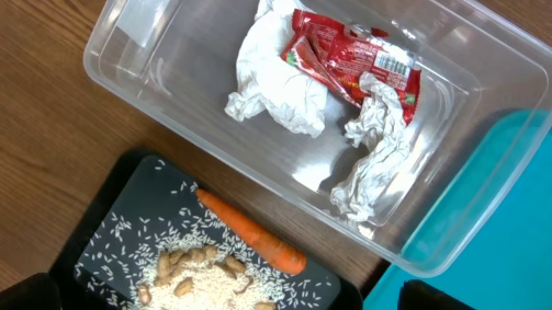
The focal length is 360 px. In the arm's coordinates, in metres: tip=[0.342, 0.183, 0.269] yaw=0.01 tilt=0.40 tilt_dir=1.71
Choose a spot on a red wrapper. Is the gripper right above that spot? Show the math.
Red wrapper: at (334, 52)
Going straight down, the gripper lands at: (242, 185)
Offset right in the image ≈ 0.078 m
Offset up in the image ≈ 0.124 m
Image right, in the arm's axes = (cos(yaw), sin(yaw)) = (cos(0.01), sin(0.01)) = (1.000, 0.010)
Image up, in the arm's axes = (-sin(yaw), cos(yaw)) = (-0.010, 1.000)
Move = offset right * image right + offset up * image up = 0.078 * (1.000, 0.010) + 0.124 * (-0.010, 1.000) = (0.077, 0.125) m
New position = tip + move = (0.342, 0.183) + (0.077, 0.125) = (0.419, 0.308) m
Distance to move = sqrt(0.077^2 + 0.125^2) = 0.147 m
Lined up (within 0.02 m)? 0.147 >= 0.02, so no
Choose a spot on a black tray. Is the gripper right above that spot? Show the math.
Black tray: at (144, 173)
Going straight down, the gripper lands at: (242, 185)
Offset right in the image ≈ -0.102 m
Offset up in the image ≈ 0.011 m
Image right, in the arm's axes = (cos(yaw), sin(yaw)) = (cos(0.01), sin(0.01)) = (1.000, 0.010)
Image up, in the arm's axes = (-sin(yaw), cos(yaw)) = (-0.010, 1.000)
Move = offset right * image right + offset up * image up = -0.102 * (1.000, 0.010) + 0.011 * (-0.010, 1.000) = (-0.102, 0.010) m
New position = tip + move = (0.342, 0.183) + (-0.102, 0.010) = (0.240, 0.193) m
Distance to move = sqrt((-0.102)^2 + 0.010^2) = 0.102 m
Lined up (within 0.02 m)? 0.102 >= 0.02, so no
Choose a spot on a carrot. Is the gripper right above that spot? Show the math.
Carrot: at (276, 250)
Going straight down, the gripper lands at: (242, 185)
Offset right in the image ≈ 0.033 m
Offset up in the image ≈ -0.058 m
Image right, in the arm's axes = (cos(yaw), sin(yaw)) = (cos(0.01), sin(0.01)) = (1.000, 0.010)
Image up, in the arm's axes = (-sin(yaw), cos(yaw)) = (-0.010, 1.000)
Move = offset right * image right + offset up * image up = 0.033 * (1.000, 0.010) + (-0.058) * (-0.010, 1.000) = (0.034, -0.058) m
New position = tip + move = (0.342, 0.183) + (0.034, -0.058) = (0.376, 0.125) m
Distance to move = sqrt(0.034^2 + (-0.058)^2) = 0.067 m
Lined up (within 0.02 m)? 0.067 >= 0.02, so no
